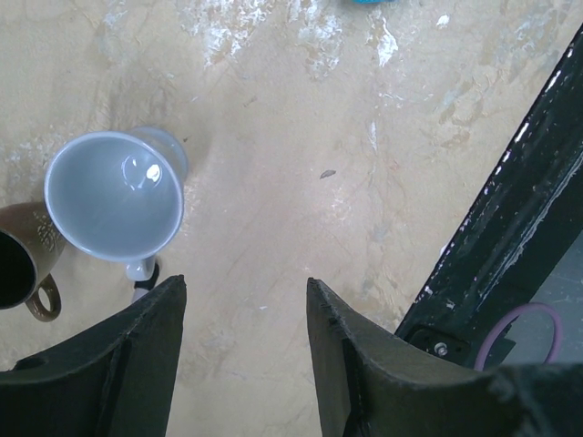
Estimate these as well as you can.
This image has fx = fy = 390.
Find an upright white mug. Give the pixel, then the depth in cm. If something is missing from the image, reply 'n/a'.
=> (116, 196), 29.6 centimetres
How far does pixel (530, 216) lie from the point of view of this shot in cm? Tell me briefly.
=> The scene depth at pixel (530, 216) is 38.2 centimetres.
